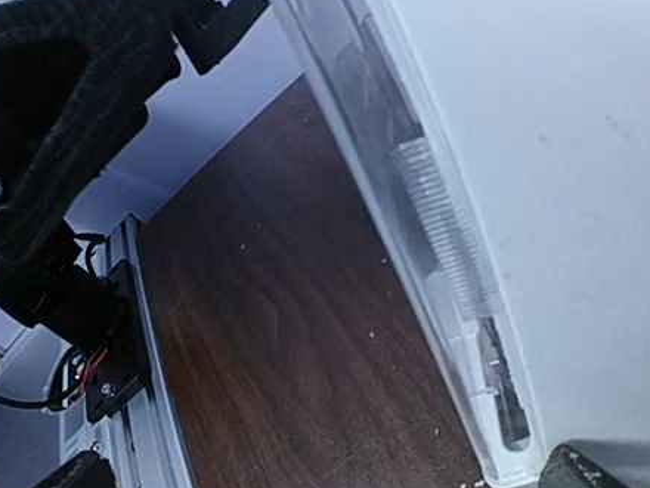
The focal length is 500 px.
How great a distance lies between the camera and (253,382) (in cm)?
28.7

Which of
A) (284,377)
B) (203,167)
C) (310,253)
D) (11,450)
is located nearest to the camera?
(284,377)

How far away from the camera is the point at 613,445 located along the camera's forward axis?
0.296ft

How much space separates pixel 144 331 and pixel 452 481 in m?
0.29

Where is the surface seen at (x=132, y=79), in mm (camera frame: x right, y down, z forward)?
(-32, -27, 75)

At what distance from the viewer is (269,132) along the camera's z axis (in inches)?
19.79

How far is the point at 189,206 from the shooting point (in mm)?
512

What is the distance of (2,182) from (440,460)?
184 mm

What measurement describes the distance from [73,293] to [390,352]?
0.27 m

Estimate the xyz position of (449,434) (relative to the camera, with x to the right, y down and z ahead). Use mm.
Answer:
(52, 80, 197)

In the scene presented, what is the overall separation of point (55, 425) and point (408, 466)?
0.34 metres

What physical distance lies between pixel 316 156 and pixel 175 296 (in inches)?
6.59

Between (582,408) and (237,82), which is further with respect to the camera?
(237,82)

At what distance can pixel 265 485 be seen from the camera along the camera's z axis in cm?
23.3

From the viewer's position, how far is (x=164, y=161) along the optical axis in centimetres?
58.9

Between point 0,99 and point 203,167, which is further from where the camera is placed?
point 203,167

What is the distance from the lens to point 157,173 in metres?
0.59

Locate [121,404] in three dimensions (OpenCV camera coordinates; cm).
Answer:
(-15.4, 12.4, 34.9)

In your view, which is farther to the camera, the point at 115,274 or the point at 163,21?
the point at 115,274

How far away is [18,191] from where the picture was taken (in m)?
0.09

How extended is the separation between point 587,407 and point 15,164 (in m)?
0.13

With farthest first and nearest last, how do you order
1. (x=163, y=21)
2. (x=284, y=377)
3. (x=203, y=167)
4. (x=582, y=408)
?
(x=203, y=167)
(x=284, y=377)
(x=582, y=408)
(x=163, y=21)

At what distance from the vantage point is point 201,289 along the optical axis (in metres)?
0.39
